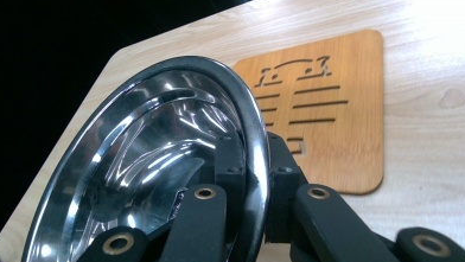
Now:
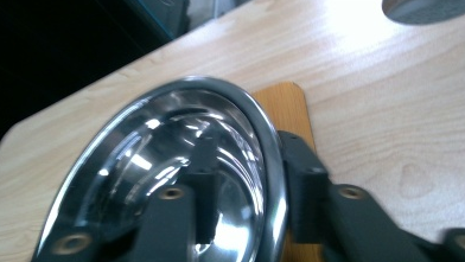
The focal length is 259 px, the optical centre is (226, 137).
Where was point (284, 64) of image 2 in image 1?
[371, 17]
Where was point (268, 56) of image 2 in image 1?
[358, 10]
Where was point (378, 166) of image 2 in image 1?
[429, 89]
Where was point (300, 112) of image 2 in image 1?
[377, 51]
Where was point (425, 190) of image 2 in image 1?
[459, 104]
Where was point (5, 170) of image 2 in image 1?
[115, 80]
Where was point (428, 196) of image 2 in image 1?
[460, 108]
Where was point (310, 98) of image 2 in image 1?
[386, 43]
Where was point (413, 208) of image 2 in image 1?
[446, 114]
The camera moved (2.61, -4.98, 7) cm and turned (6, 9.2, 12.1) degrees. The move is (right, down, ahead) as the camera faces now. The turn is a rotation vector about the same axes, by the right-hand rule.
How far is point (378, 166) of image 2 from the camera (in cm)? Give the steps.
In image 1: (429, 89)
Lens distortion: small
Without the rotation = (429, 89) rotated by (-6, -9.2, -12.1) degrees = (356, 87)
Parallax in y = 87 − 166 = -79 px
Pixels from centre = 87 − 137 = -50 px
Depth = (focal length × move down − pixels from centre × move ahead) ÷ parallax = (259 × (-4.98) − (-50) × 7) ÷ (-79) = (-1289.82 − (-350)) ÷ (-79) = -939.82 ÷ (-79) = 11.9 cm
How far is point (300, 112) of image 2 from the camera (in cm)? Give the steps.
In image 1: (377, 51)
Lens distortion: small
Without the rotation = (377, 51) rotated by (-6, -9.2, -12.1) degrees = (306, 62)
Parallax in y = 62 − 112 = -50 px
Pixels from centre = 62 − 137 = -75 px
Depth = (focal length × move down − pixels from centre × move ahead) ÷ parallax = (259 × (-4.98) − (-75) × 7) ÷ (-50) = (-1289.82 − (-525)) ÷ (-50) = -764.82 ÷ (-50) = 15.3 cm
